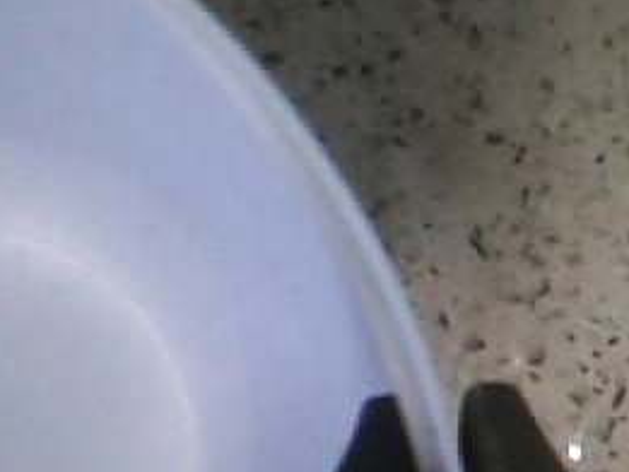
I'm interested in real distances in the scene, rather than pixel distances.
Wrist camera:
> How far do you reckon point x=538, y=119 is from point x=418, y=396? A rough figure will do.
Roughly 65 millimetres in a straight line.
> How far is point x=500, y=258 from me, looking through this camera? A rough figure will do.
I'd estimate 164 millimetres.
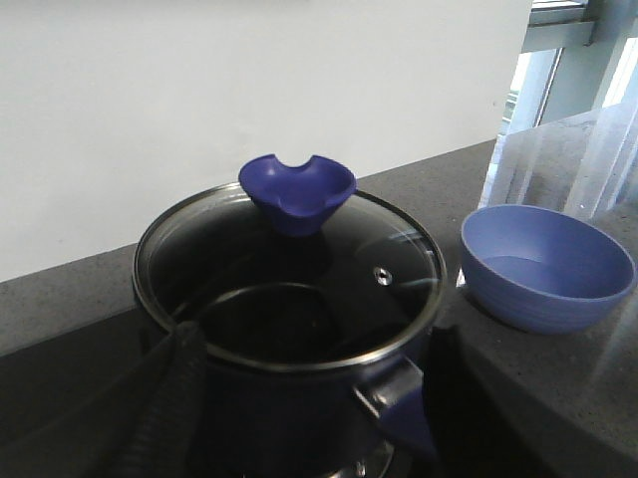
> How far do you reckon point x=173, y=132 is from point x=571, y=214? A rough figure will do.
Roughly 486 millimetres in a straight line.
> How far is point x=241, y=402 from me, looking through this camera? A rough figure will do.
I'd estimate 217 millimetres.
